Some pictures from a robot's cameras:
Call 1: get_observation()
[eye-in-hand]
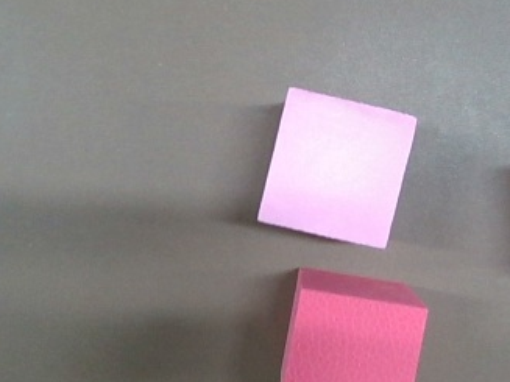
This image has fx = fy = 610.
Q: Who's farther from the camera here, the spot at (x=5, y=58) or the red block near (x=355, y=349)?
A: spot at (x=5, y=58)
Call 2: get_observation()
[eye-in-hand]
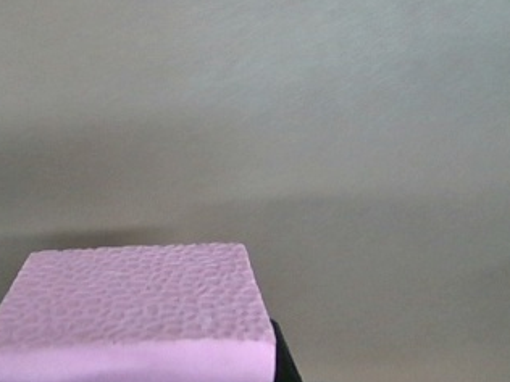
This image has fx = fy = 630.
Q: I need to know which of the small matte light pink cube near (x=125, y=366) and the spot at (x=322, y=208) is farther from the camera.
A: spot at (x=322, y=208)
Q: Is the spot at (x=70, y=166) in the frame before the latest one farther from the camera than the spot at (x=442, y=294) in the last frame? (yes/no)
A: Yes
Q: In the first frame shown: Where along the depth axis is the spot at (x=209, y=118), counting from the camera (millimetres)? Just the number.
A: 329
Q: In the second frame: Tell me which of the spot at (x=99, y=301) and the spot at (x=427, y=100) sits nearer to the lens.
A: spot at (x=99, y=301)
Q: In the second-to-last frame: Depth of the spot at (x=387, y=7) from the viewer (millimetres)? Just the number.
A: 317
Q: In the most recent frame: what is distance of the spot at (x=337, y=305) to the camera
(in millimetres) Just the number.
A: 266
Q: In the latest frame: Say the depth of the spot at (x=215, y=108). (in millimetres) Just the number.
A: 248
